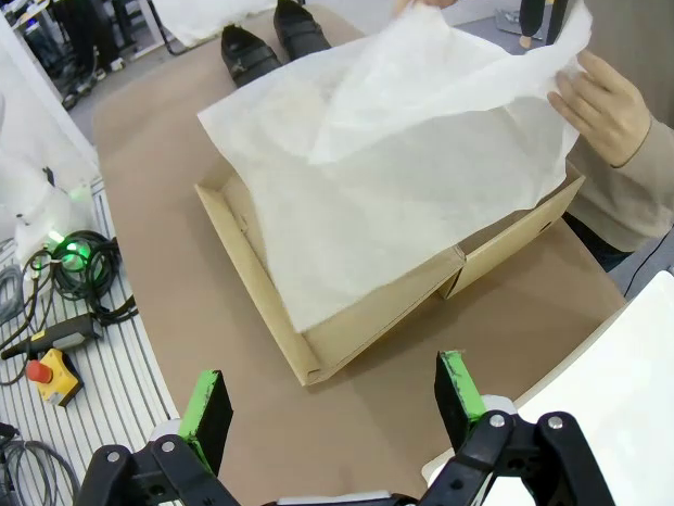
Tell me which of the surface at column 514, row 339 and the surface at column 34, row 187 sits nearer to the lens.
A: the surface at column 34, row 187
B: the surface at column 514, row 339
B
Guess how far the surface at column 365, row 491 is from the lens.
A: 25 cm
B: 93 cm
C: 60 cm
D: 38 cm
D
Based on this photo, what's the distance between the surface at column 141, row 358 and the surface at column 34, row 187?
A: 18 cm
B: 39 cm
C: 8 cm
B
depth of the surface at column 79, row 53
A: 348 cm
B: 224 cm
B
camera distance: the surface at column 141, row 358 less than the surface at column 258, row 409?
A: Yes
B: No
B
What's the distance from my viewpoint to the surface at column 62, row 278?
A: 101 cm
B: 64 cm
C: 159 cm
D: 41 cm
B
